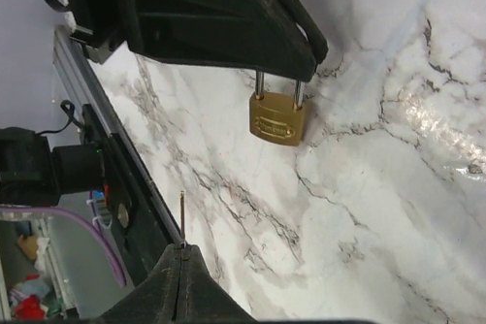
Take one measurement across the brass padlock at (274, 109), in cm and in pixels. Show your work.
Physical size ≈ 3.3 cm
Opposite edges: (249, 103), (307, 117)
Size in the image = √((307 - 249)² + (117 - 103)²) = 60 px
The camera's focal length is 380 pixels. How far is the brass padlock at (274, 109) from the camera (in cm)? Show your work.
Depth = focal length · physical size / size in the image = 380 · 3.3 / 60 = 20.9 cm
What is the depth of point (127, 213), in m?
0.456
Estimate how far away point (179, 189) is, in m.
0.354
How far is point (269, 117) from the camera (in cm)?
20.8
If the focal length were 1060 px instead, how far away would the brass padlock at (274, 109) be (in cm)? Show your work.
Depth = focal length · physical size / size in the image = 1060 · 3.3 / 60 = 58.3 cm
